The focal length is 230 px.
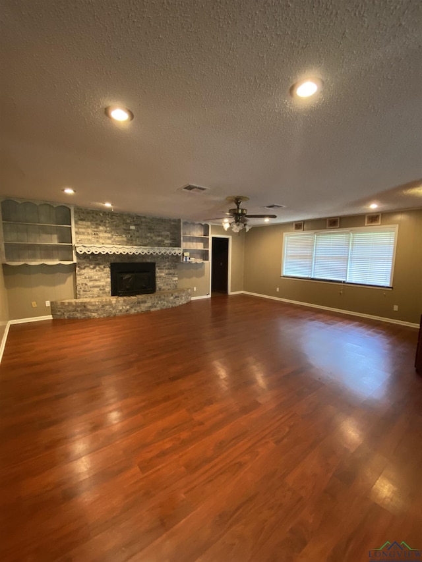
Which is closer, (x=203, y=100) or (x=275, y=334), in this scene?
(x=203, y=100)

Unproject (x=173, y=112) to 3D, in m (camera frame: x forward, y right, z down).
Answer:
(1.63, -0.27, -1.20)

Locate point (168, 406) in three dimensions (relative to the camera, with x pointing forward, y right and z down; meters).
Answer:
(2.31, -0.43, 1.27)

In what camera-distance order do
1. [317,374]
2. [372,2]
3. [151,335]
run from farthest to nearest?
[151,335] > [317,374] > [372,2]

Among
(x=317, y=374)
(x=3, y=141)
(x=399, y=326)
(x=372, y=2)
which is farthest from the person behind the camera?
(x=399, y=326)

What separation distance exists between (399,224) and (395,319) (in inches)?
84.3

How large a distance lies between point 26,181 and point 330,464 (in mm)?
4817

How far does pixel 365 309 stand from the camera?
568cm

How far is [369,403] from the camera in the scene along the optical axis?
2383 millimetres

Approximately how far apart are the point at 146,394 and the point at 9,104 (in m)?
2.68

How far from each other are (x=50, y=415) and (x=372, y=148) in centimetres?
392

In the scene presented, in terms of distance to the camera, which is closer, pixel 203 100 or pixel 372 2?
pixel 372 2

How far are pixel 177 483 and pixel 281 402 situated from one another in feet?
4.24

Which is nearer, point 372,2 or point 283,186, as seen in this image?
point 372,2

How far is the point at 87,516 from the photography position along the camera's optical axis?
1331 millimetres

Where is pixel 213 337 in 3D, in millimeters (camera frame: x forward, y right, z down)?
(4195, 54, 1039)

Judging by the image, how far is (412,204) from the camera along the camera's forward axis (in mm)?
4473

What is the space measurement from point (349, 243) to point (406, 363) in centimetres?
342

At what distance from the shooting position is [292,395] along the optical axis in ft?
8.21

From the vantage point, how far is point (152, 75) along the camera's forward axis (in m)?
1.29

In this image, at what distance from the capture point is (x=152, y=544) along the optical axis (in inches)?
47.4

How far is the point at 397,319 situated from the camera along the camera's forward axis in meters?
5.21

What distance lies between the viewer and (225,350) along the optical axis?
144 inches
